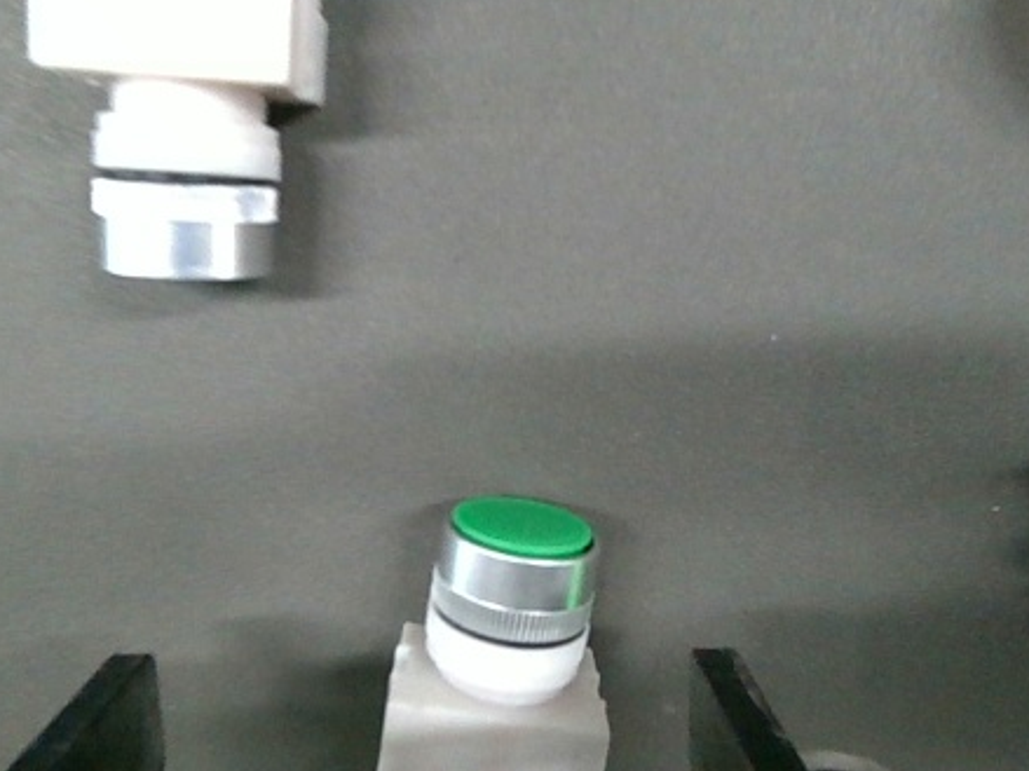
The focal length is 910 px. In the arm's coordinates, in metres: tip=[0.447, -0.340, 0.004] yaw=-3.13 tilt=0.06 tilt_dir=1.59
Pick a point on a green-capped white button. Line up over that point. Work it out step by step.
Green-capped white button: at (514, 664)
Where the gripper would land: (428, 711)
Gap right in the image ≈ 0.015 m
Gap up in the image ≈ 0.016 m
Image right, in the arm's axes = (cos(yaw), sin(yaw)) = (cos(-3.13), sin(-3.13)) = (-1.000, -0.012)
Image up, in the arm's axes = (-sin(yaw), cos(yaw)) = (0.012, -1.000)
Move = gap right × image right + gap up × image up = 0.015 × (-1.000, -0.012) + 0.016 × (0.012, -1.000) = (-0.015, -0.016) m
New position = tip + move = (0.447, -0.340) + (-0.015, -0.016) = (0.432, -0.356) m
Length of the move = √((-0.015)² + (-0.016)²) = 0.022 m
Lined up before moving (within 0.02 m)? 0.022 ≥ 0.02, so no
